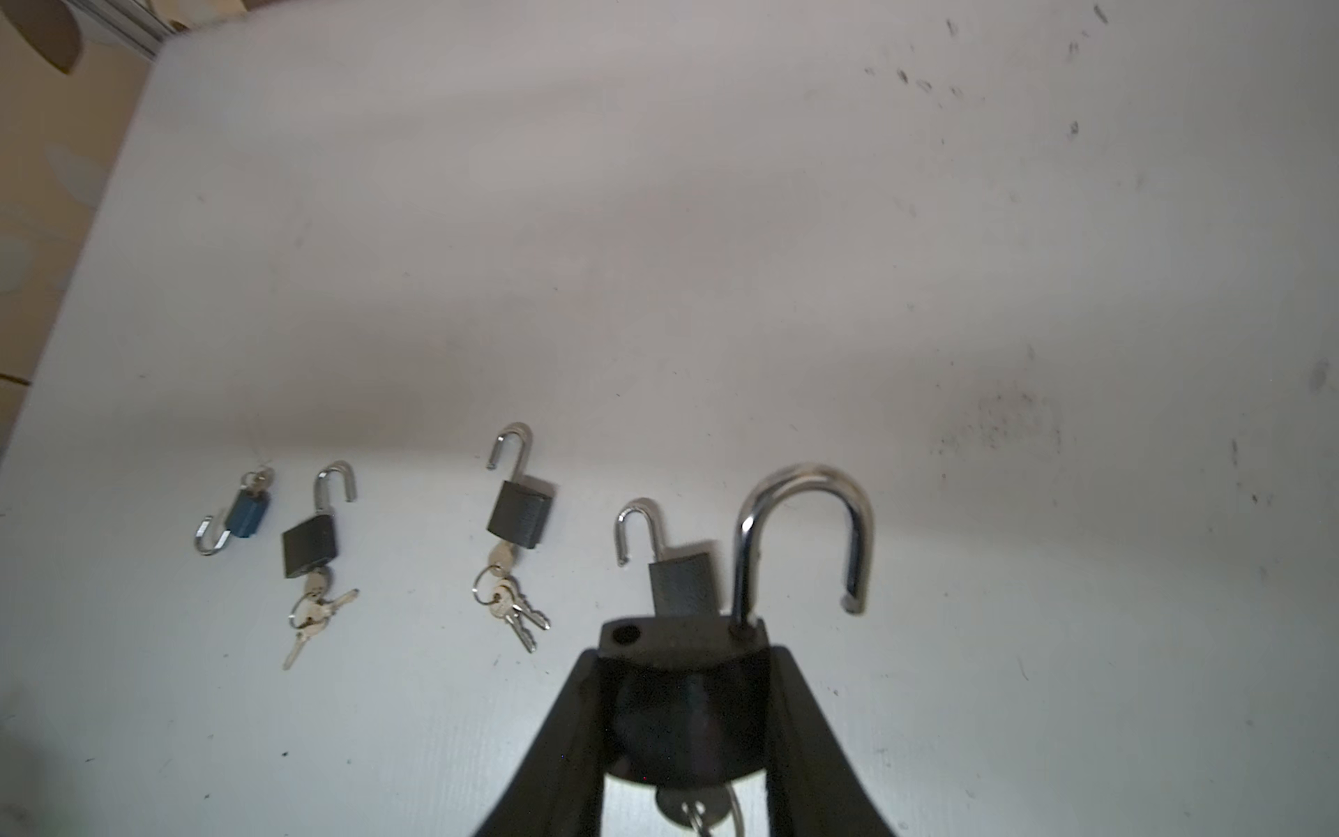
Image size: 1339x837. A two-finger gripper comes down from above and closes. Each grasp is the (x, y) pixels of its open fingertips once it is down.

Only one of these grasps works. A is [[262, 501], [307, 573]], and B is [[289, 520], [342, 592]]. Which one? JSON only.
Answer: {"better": "B", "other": "finger_hits_object"}

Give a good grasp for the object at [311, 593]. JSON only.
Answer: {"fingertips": [[273, 577], [360, 524]]}

